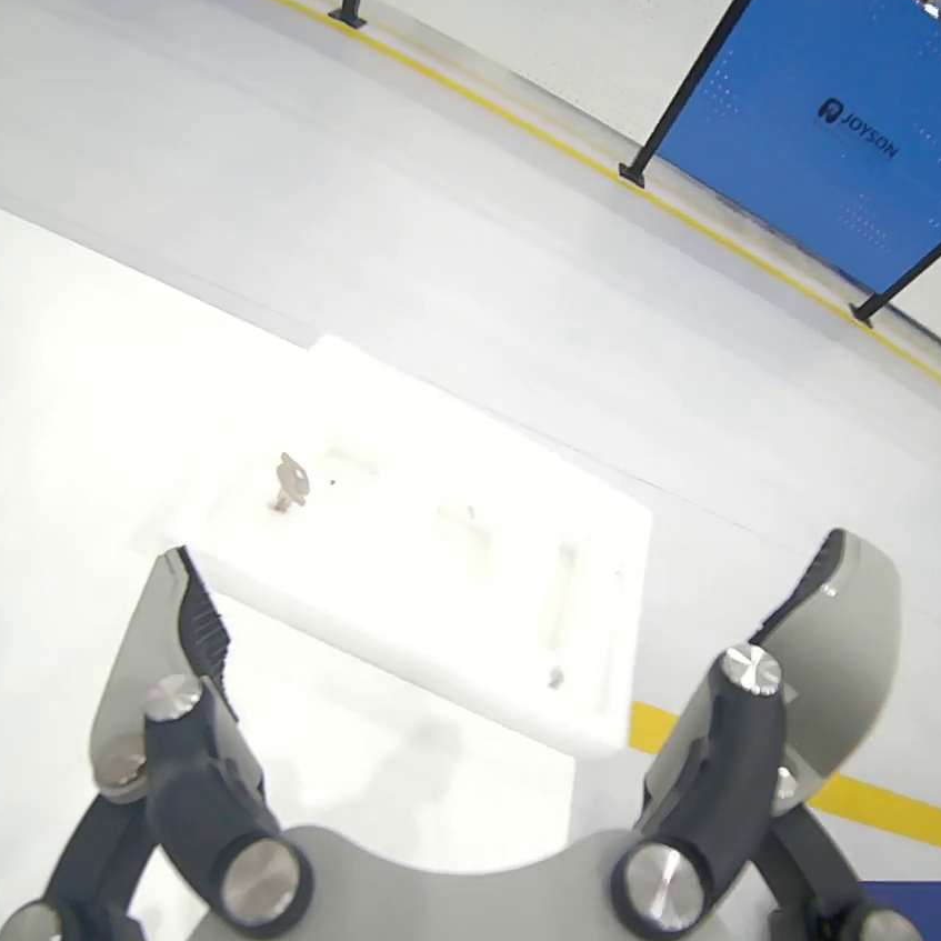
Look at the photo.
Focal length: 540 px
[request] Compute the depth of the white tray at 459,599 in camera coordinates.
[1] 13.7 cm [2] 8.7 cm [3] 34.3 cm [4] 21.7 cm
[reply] [3]
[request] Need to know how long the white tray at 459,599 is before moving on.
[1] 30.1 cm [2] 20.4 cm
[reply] [1]
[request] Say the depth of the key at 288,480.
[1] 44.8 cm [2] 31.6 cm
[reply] [2]
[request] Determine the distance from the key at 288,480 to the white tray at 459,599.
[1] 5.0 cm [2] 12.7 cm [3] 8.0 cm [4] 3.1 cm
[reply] [2]
